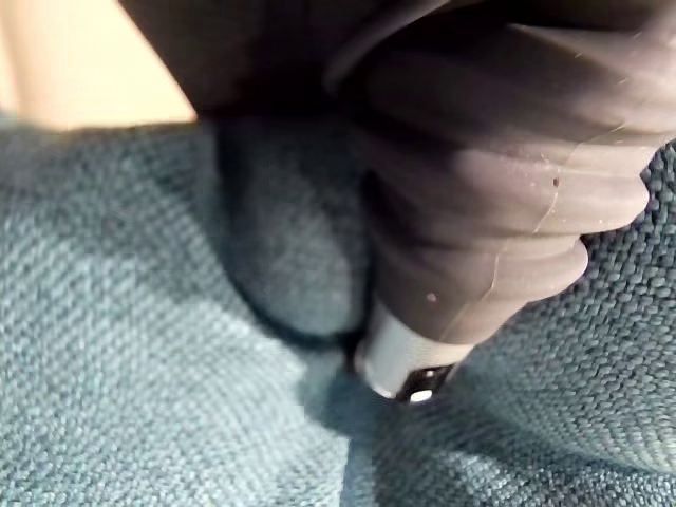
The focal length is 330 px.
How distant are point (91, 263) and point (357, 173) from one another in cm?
6.5

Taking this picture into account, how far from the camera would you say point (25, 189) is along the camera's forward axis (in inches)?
3.15

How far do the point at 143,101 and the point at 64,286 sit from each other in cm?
6.5

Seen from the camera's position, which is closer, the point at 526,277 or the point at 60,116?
the point at 526,277

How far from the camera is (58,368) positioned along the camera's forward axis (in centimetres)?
7.4

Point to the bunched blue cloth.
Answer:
(127,401)

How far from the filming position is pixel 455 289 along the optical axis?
0.206 feet

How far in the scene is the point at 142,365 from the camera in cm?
7.9

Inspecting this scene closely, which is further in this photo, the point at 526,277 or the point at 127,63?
the point at 127,63

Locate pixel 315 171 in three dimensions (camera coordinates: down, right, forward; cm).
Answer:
(-2.7, -0.8, 8.7)

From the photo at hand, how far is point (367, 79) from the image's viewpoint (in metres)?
0.07

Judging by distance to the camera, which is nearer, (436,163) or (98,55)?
(436,163)

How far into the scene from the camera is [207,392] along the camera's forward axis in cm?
8.0

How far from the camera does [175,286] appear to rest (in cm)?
7.8

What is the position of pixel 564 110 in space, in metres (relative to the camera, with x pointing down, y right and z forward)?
(-0.025, 0.034, 0.052)

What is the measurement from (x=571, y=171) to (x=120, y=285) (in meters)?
0.10

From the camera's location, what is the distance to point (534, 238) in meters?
0.06

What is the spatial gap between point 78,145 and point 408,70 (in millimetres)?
82
